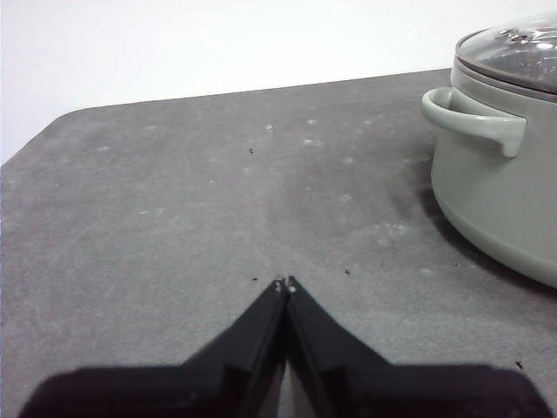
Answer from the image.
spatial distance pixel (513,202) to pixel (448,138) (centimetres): 7.3
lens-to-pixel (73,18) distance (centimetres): 65.5
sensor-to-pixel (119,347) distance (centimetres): 26.4
